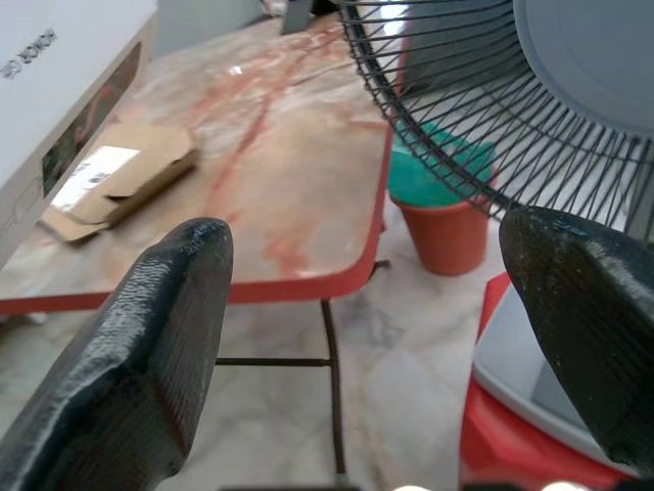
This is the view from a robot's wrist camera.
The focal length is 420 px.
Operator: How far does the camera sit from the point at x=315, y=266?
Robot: About 219 mm.
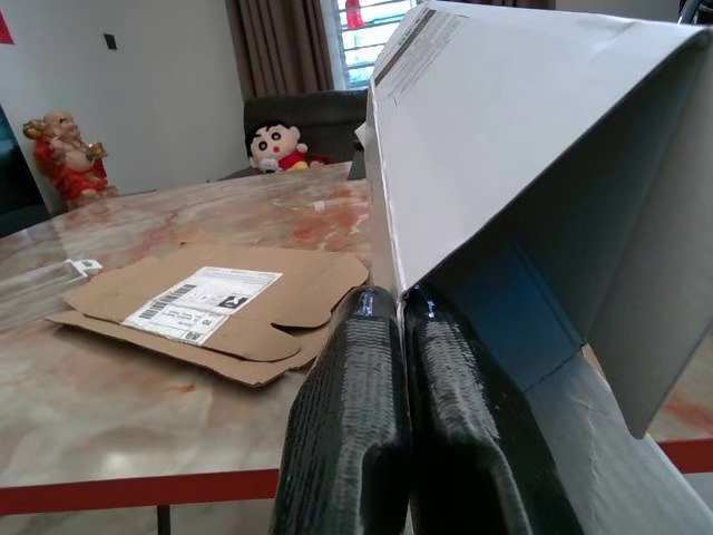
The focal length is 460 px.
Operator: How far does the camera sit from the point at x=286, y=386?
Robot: About 268 mm.
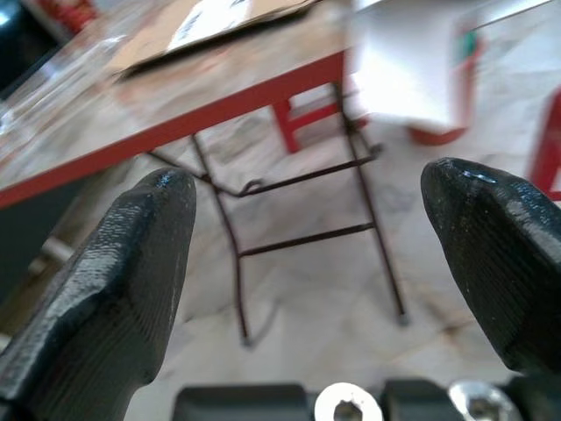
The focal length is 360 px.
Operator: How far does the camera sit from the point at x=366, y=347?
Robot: About 814 mm.
